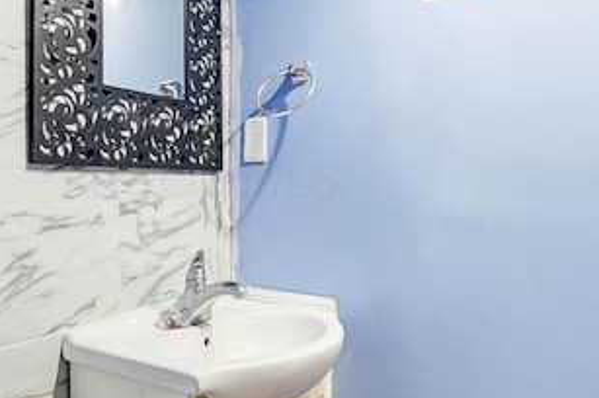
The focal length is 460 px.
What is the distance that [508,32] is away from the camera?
1.23 metres

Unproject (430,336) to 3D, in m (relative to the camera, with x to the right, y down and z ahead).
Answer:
(0.32, 0.36, 1.32)

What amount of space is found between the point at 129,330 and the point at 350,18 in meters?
1.05

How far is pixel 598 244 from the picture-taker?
3.89ft

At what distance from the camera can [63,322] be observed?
946 mm

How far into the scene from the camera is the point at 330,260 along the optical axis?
1428 mm

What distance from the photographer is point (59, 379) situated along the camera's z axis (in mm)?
931

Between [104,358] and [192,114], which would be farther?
[192,114]

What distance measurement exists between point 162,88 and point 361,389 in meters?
1.01

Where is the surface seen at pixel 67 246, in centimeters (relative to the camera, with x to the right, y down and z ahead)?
(-52, 10, 95)

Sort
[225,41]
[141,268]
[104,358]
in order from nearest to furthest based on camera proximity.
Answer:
[104,358] < [141,268] < [225,41]

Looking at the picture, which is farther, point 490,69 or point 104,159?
point 490,69

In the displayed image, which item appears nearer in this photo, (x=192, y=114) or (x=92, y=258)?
(x=92, y=258)

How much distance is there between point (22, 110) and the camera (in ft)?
2.74

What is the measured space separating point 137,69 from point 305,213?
658 millimetres

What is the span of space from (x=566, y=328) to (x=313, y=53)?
952 millimetres

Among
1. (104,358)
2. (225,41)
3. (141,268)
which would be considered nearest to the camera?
(104,358)

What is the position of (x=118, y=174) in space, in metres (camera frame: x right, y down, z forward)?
(-0.46, -0.06, 1.08)

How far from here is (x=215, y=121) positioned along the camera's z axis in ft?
4.67

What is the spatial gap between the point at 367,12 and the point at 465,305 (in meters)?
0.83

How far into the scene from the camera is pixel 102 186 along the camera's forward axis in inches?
40.7

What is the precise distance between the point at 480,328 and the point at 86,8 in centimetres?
122

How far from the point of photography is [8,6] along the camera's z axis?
80 centimetres
